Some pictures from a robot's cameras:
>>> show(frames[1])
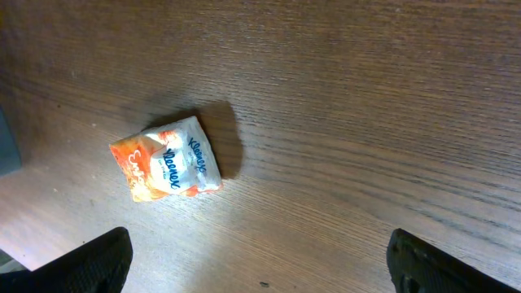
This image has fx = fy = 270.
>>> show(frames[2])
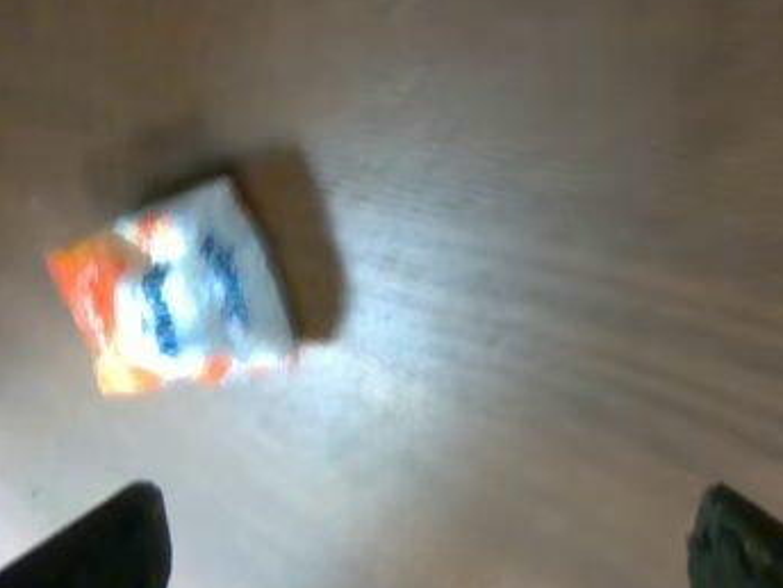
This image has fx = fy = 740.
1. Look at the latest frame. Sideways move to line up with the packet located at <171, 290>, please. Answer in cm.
left: 6.6 cm
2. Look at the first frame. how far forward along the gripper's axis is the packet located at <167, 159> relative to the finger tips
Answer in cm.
7.7 cm
